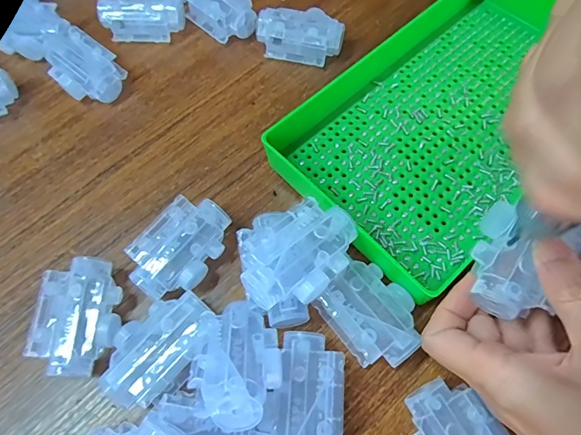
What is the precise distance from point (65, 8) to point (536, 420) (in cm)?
48.1

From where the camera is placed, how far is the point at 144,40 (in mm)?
362

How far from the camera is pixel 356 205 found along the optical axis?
278 mm

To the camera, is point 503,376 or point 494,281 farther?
point 494,281

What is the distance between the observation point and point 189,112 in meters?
0.33

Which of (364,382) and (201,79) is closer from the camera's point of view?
(364,382)

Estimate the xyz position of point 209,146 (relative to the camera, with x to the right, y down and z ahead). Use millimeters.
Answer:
(-62, -55, 318)

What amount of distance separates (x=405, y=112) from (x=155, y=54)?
0.724ft

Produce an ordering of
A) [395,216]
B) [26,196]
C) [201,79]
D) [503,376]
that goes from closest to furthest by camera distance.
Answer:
1. [503,376]
2. [395,216]
3. [26,196]
4. [201,79]

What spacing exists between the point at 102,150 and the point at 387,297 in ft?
0.79

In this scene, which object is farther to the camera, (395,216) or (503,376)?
(395,216)

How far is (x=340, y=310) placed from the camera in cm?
23.7

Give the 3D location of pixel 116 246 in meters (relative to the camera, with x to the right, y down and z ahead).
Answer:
(-0.121, 0.020, 0.285)

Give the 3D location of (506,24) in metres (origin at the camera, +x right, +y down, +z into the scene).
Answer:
(0.176, -0.157, 0.334)

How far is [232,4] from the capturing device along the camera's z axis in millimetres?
344

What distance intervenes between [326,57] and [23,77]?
260 mm

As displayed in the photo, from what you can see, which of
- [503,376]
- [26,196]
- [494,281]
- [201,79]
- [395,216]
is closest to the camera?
[503,376]

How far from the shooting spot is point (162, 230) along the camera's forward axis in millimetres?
260

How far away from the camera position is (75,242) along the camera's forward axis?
0.29 metres

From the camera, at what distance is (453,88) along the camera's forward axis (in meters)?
0.31

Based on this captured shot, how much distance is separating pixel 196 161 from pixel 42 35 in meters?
0.18

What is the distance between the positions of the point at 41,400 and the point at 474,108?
0.35m

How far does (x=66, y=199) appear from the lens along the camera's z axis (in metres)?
0.30
